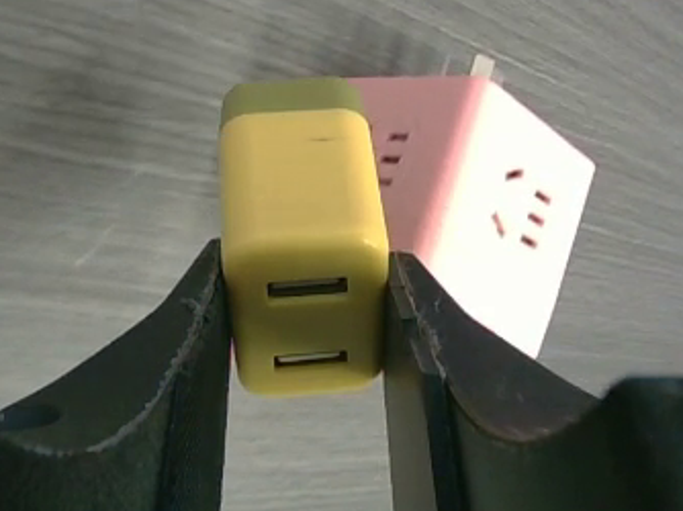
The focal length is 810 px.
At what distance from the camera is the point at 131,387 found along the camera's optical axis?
0.087m

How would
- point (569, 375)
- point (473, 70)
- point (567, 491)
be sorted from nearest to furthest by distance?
1. point (567, 491)
2. point (473, 70)
3. point (569, 375)

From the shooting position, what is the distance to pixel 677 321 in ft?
1.316

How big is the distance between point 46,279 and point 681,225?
0.310 metres

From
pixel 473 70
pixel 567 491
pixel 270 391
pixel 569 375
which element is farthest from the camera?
pixel 569 375

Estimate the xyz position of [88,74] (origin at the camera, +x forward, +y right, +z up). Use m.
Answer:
(0.187, -0.060, 0.043)

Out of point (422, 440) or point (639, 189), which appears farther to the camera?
point (639, 189)

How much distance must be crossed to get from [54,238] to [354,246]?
96mm

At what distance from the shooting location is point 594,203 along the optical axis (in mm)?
338

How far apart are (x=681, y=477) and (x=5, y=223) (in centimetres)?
17.2

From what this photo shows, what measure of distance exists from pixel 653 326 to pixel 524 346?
0.193 meters

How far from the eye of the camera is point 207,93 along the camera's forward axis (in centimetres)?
20.9

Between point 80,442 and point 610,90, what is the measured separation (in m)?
0.311

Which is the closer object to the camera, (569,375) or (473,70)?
(473,70)

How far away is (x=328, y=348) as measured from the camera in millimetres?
135

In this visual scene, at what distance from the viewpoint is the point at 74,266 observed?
19.3 centimetres

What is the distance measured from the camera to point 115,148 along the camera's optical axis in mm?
195

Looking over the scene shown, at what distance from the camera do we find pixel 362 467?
0.268 metres

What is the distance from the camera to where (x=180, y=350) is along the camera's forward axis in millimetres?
97

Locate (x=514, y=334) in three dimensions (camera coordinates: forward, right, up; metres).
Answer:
(0.214, 0.045, -0.020)

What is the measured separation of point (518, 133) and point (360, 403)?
0.107 metres

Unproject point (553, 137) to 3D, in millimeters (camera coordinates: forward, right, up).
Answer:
(212, 56, 31)

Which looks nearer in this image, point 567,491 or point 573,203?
point 567,491
